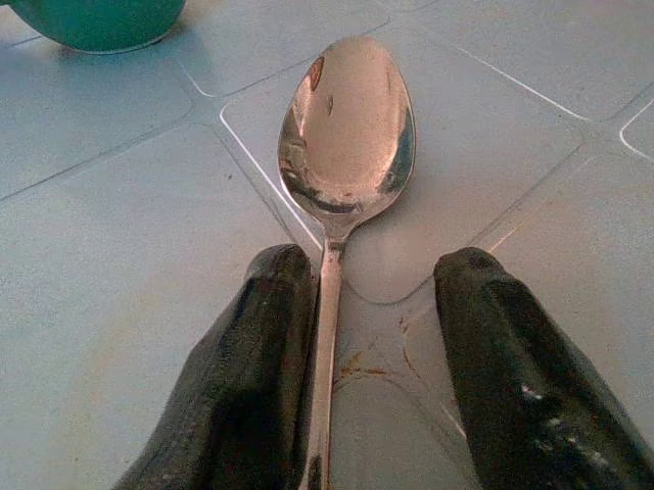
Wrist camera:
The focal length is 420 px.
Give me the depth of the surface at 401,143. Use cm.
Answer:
12.5
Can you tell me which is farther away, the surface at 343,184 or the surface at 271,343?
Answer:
surface at 343,184
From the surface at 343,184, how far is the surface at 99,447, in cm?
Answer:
8.5
